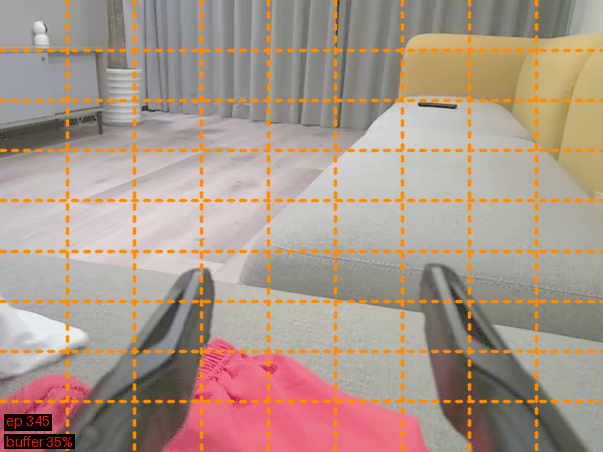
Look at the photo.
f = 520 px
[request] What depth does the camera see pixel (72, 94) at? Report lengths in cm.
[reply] 293 cm
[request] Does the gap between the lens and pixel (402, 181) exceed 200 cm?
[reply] No
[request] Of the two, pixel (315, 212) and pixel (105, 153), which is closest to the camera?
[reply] Pixel (315, 212)
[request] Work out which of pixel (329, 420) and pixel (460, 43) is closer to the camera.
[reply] Pixel (329, 420)
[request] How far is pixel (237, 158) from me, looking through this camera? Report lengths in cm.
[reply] 277 cm
